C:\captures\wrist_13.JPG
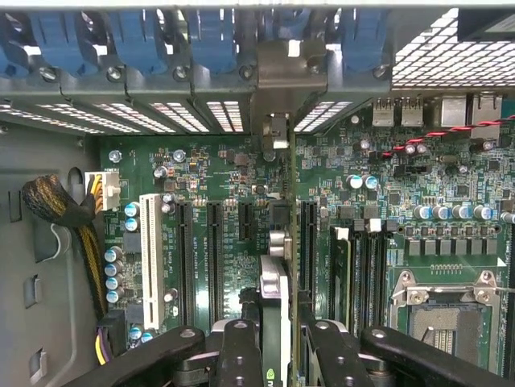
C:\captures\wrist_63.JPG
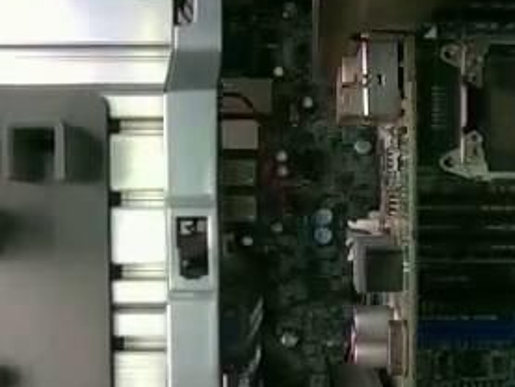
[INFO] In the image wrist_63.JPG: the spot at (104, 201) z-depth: 41cm
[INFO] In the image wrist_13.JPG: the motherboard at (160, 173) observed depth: 20cm
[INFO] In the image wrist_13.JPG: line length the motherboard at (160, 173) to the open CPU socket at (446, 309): 21cm
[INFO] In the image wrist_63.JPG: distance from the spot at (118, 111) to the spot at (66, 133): 5cm
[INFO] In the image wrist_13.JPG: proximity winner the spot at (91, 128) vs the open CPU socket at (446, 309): the spot at (91, 128)
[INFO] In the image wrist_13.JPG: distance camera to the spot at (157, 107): 12cm
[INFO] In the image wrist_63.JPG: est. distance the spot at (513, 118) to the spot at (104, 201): 22cm
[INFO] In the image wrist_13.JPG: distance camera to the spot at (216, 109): 12cm
